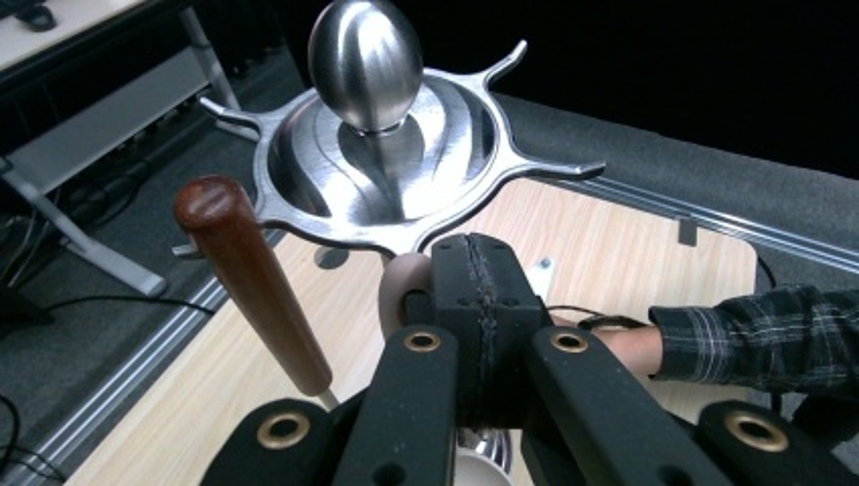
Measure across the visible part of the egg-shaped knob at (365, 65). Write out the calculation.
Actual span ≈ 3.2 cm
Endpoints: (308, 65), (422, 65)
Span in the image = 422 − 308 = 114 px
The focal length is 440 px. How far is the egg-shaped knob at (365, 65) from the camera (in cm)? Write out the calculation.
Distance = focal length × actual span / span in the image = 440 × 3.2 / 114 = 12.4 cm
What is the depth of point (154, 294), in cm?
143.3
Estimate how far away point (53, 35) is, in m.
0.918
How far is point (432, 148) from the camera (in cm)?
14.2
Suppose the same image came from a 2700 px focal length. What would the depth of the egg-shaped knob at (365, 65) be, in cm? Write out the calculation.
Distance = focal length × actual span / span in the image = 2700 × 3.2 / 114 = 75.8 cm
